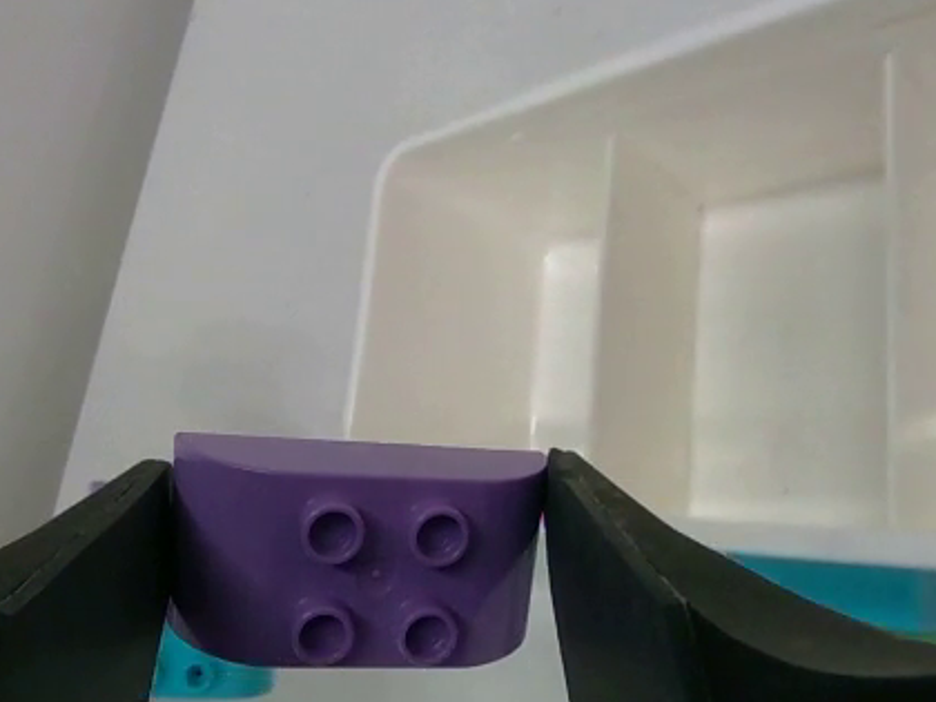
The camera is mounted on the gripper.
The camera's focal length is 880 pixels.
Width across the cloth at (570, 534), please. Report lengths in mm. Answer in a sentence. I don't see any cloth in this image.
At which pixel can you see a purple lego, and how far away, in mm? (357, 591), 131mm
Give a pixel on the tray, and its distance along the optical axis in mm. (489, 333), 364mm
